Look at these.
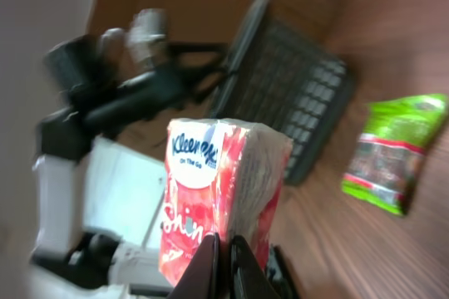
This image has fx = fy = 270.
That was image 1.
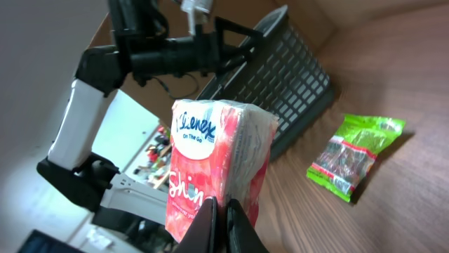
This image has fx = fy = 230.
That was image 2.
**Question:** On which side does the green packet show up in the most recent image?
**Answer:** Right.

